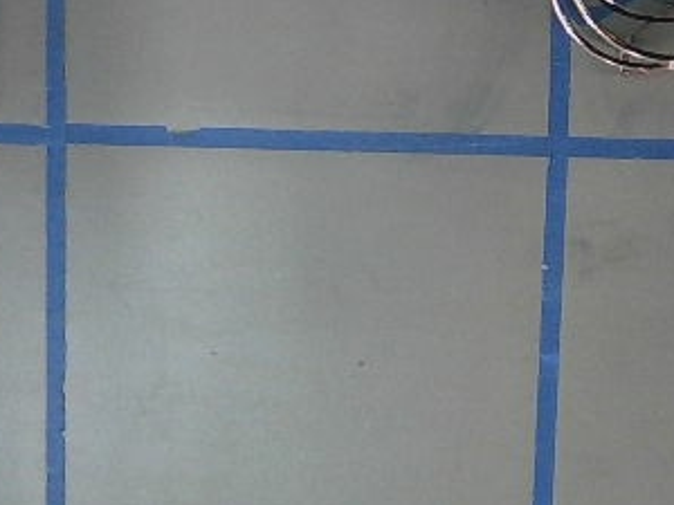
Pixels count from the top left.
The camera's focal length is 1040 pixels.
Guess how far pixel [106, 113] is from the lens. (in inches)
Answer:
Pixel [106, 113] appears at a camera distance of 20.5 inches.
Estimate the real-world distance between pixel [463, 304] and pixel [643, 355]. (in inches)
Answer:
The distance separating pixel [463, 304] and pixel [643, 355] is roughly 3.6 inches.
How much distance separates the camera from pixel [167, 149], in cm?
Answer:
The depth of pixel [167, 149] is 51.9 centimeters.
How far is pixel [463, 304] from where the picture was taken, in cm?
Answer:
The distance between the lens and pixel [463, 304] is 50.9 centimeters.
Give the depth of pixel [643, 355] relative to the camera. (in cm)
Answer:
In camera coordinates, pixel [643, 355] has a depth of 50.0 centimeters.
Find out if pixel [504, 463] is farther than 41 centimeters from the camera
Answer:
Yes
